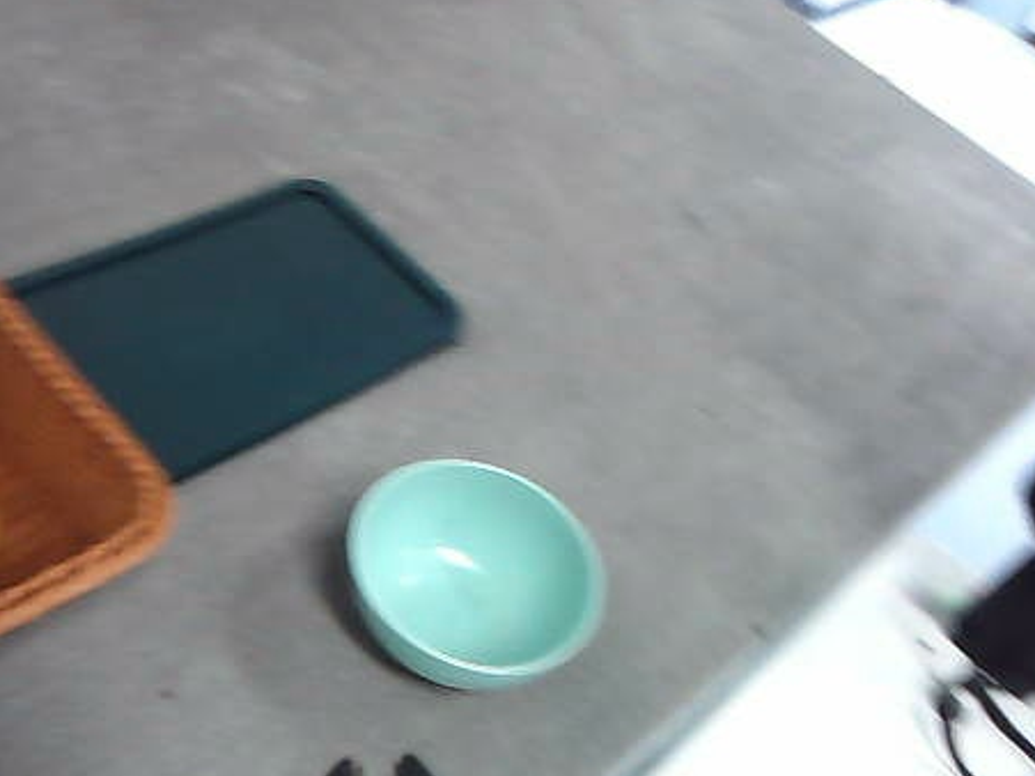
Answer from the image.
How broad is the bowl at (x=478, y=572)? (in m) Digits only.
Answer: 0.127
